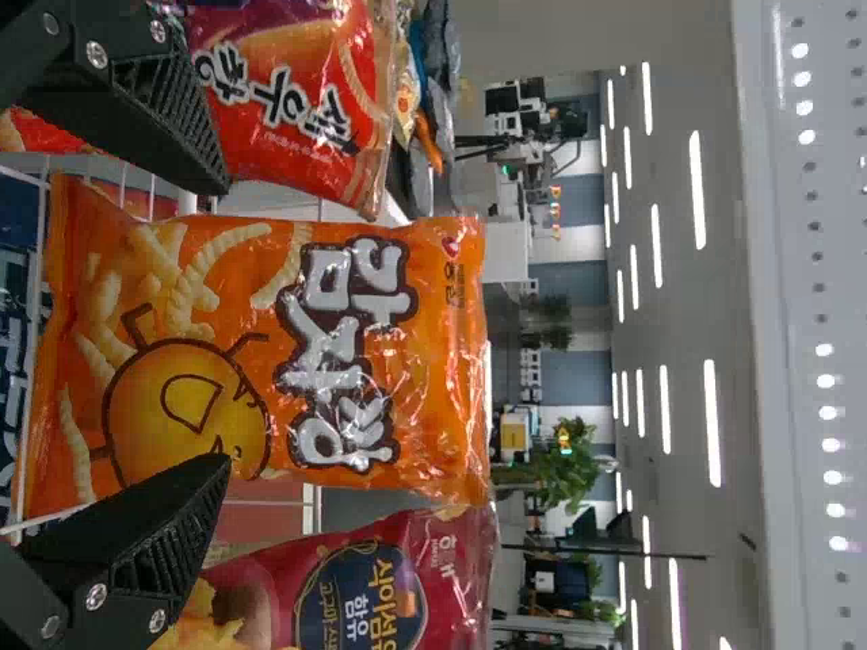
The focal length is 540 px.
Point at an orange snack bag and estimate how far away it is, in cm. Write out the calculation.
Location: (312, 351)
Edges: (41, 345), (484, 345)
Apparent span = 484 − 41 = 443 px
Physical span ≈ 22.3 cm
Depth = focal length × physical span ÷ apparent span = 540 × 22.3 ÷ 443 = 27.2 cm
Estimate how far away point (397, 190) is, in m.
1.518
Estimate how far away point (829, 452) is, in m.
0.264
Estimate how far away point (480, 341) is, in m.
0.310
